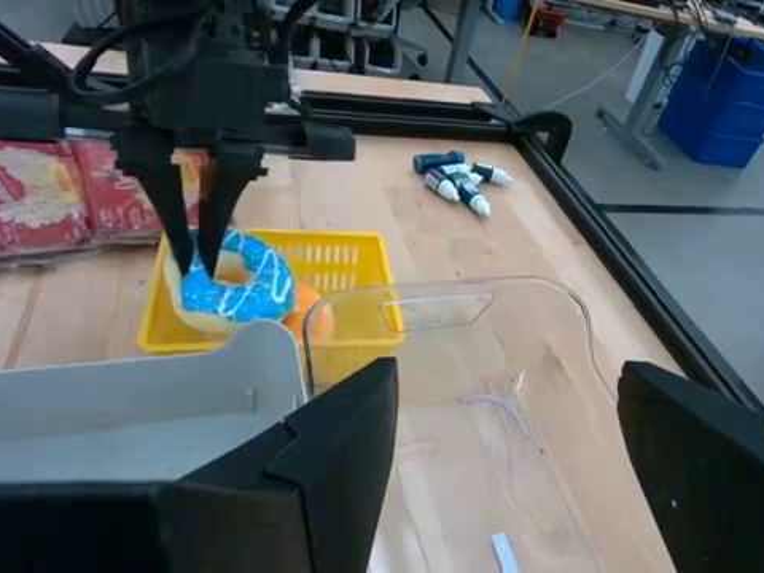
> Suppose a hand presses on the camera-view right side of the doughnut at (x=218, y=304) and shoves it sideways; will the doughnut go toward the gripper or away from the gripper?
away from the gripper
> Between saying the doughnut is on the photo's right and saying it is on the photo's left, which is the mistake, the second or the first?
the first
